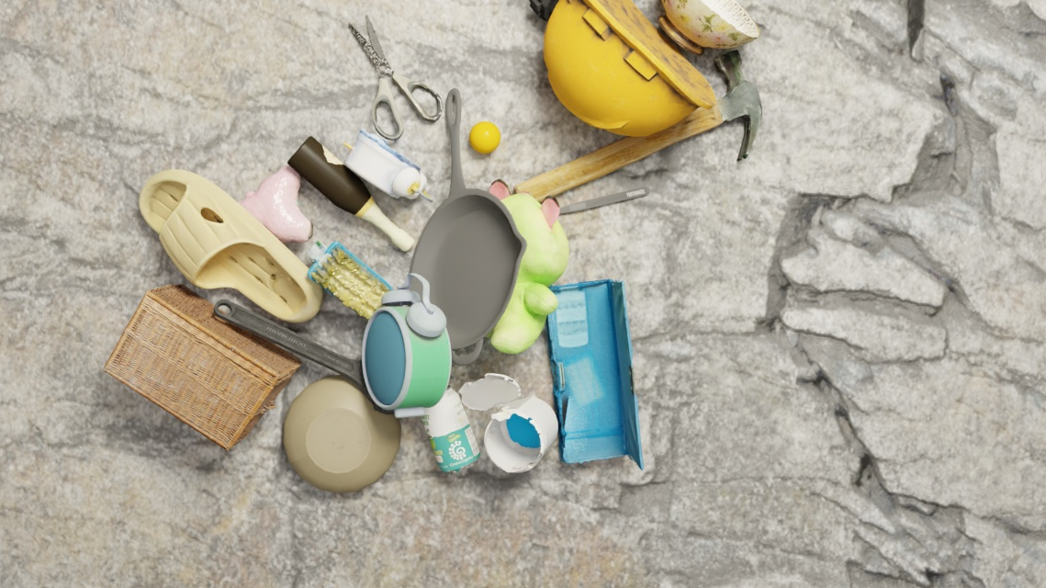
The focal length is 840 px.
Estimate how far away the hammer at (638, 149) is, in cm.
107.3
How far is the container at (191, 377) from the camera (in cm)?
102.2
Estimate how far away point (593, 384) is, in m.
0.991
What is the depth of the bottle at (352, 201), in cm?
105.0
